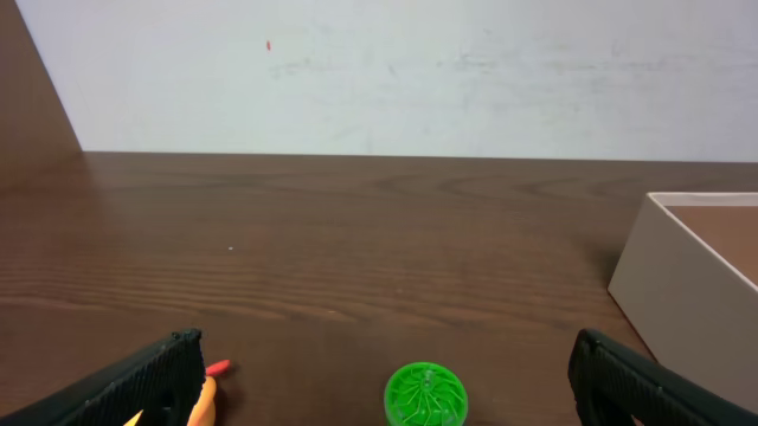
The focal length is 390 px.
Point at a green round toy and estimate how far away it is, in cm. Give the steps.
Pixel: (424, 392)
Endpoints: (385, 394), (466, 394)
Size in the image = 466 - 385 = 81 px
True size ≈ 5.0 cm
Depth = focal length · true size / size in the image = 390 · 5.0 / 81 = 24.1 cm
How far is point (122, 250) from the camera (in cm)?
40.9
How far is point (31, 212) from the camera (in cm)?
47.9
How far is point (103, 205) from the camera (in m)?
0.491
